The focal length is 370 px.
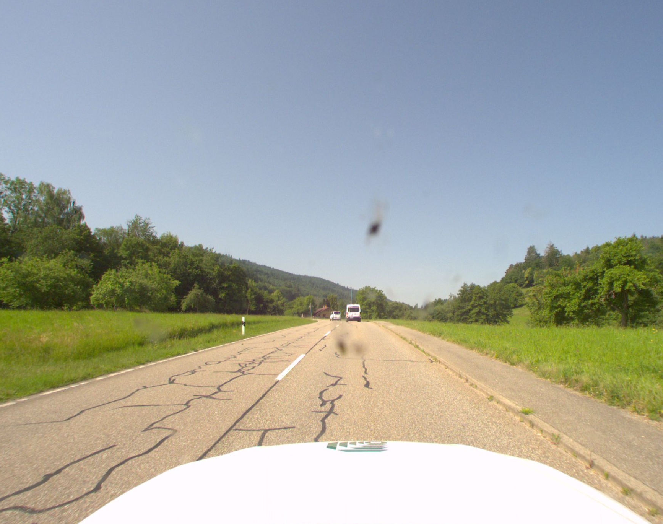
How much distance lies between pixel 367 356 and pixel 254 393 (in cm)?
492

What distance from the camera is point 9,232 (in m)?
78.0

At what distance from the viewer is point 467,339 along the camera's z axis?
12175mm

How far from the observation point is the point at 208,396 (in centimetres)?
626

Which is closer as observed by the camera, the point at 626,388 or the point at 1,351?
the point at 626,388

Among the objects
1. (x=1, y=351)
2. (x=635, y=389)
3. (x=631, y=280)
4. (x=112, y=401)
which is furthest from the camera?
(x=631, y=280)

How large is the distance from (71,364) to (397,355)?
8.48 meters

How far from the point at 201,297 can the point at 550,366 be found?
71.5m

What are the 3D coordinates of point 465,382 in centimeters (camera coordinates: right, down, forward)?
(255, 226, 668)

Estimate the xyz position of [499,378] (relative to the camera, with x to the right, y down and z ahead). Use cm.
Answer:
(317, 217, 662)

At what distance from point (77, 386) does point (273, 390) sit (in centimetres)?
388

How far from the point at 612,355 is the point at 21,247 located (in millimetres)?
93001

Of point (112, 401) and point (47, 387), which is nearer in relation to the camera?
point (112, 401)

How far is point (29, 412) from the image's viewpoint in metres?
5.36

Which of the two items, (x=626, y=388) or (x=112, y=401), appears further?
(x=112, y=401)

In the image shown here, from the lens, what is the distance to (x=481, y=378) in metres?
6.71

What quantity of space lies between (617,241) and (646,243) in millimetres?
1912

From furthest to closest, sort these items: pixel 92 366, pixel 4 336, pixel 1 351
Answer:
pixel 4 336 > pixel 1 351 > pixel 92 366

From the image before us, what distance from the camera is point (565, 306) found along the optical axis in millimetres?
27368

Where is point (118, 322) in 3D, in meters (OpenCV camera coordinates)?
(-8.69, 2.51, 15.57)

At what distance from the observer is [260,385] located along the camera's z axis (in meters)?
6.83

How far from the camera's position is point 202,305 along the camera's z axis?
2949 inches

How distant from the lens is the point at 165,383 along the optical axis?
7.33 metres
